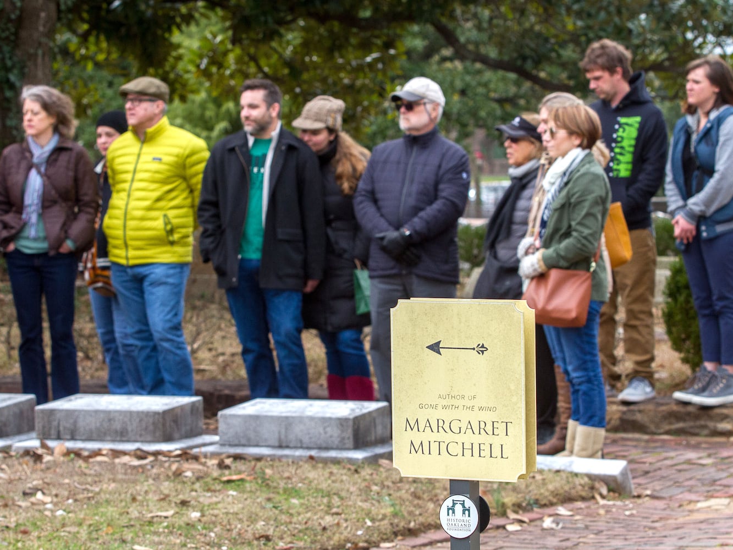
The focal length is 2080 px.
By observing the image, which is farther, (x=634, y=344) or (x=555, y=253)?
(x=634, y=344)

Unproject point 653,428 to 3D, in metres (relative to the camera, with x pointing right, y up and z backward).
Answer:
(1.87, -1.00, -13.53)

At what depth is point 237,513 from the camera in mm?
9051

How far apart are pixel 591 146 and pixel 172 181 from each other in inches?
132

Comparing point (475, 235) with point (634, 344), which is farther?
point (475, 235)

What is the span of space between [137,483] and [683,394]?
4576 mm

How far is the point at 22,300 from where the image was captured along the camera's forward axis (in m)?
13.5

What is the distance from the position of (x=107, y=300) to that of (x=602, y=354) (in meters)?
3.46

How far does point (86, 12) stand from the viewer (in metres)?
27.0

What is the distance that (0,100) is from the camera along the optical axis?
2539 centimetres

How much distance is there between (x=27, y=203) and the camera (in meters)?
13.5

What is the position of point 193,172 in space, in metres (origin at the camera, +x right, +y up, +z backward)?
(-1.13, 0.67, -13.59)

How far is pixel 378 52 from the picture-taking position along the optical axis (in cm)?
2987

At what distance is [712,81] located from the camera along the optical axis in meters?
12.9

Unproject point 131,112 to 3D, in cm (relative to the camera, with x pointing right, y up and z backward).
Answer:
(-151, 105, -1342)

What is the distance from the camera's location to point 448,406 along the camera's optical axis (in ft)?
18.4

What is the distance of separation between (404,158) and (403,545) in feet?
14.6

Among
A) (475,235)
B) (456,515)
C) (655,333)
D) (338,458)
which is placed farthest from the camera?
(475,235)

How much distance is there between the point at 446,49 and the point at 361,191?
44.7 meters

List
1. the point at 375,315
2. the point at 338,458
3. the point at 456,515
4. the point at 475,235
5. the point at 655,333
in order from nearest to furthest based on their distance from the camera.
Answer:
the point at 456,515
the point at 338,458
the point at 375,315
the point at 655,333
the point at 475,235

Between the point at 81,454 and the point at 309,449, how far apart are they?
1.23 meters

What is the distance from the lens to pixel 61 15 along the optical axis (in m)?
25.4

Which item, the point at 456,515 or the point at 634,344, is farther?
the point at 634,344
